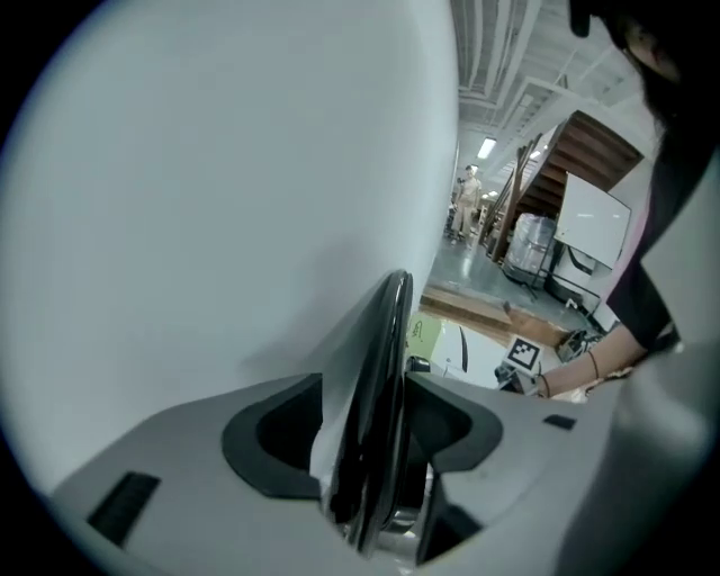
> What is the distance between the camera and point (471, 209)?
Close to 348.2 cm.
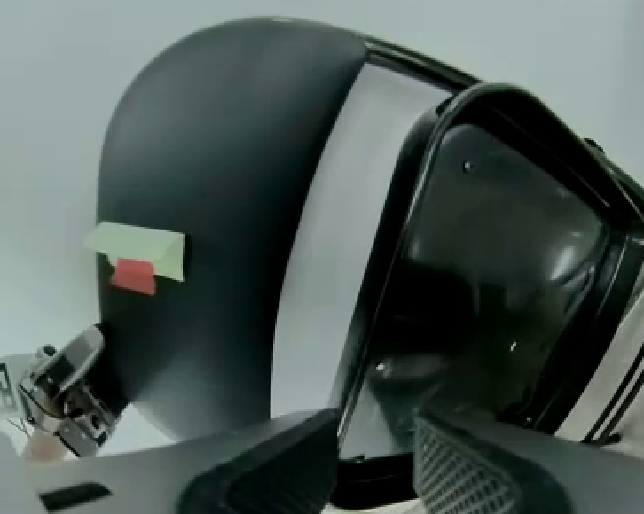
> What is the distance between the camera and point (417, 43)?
Close to 21.1 cm.
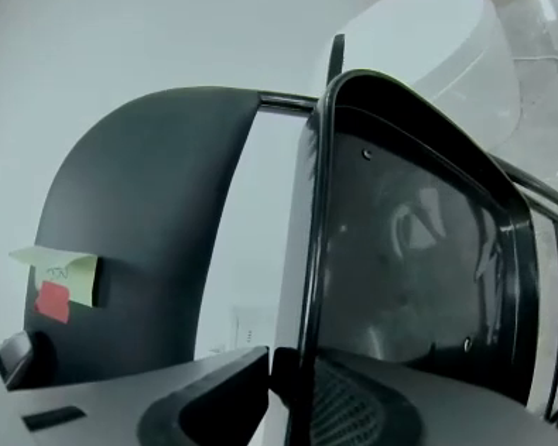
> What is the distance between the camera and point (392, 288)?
Close to 12.9 cm.
